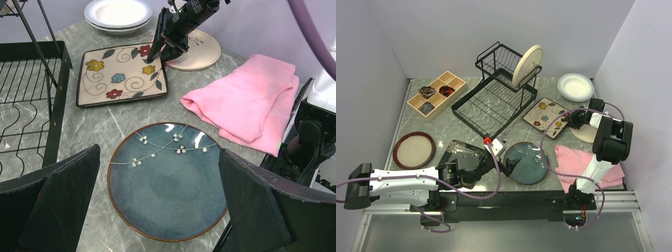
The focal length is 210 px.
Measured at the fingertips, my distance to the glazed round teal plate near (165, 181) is 225 millimeters.
